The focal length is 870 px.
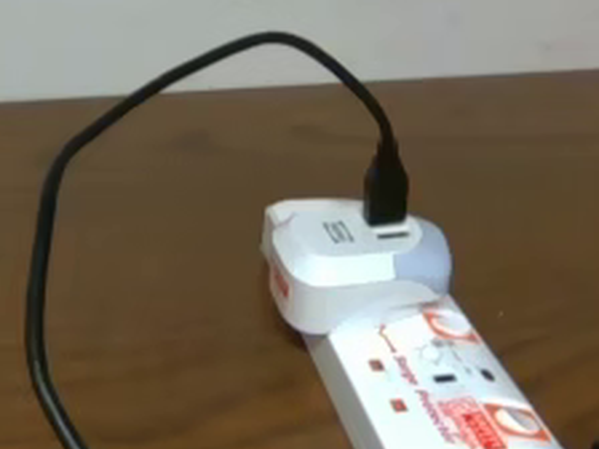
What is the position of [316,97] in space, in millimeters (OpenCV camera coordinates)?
(9, -89, 620)

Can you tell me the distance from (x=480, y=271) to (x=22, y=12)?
33.8cm

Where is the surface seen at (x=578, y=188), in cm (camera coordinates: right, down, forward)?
(15.4, -2.1, 53.8)

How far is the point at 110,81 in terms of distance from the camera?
0.609 metres

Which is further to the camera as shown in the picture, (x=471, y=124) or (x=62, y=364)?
(x=471, y=124)

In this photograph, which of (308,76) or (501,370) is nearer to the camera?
(501,370)

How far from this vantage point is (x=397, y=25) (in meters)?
0.651

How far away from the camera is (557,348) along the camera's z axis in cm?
40.4

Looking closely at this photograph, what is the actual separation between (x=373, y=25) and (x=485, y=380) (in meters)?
0.365

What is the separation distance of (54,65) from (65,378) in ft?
0.993

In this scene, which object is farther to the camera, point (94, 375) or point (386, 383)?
point (94, 375)

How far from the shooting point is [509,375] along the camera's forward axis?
385 mm

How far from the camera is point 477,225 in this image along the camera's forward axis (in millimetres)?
492

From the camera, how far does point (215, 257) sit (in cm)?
44.2

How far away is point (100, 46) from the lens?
1.945 feet

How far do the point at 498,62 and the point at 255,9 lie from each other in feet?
0.640

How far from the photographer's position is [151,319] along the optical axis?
395 millimetres
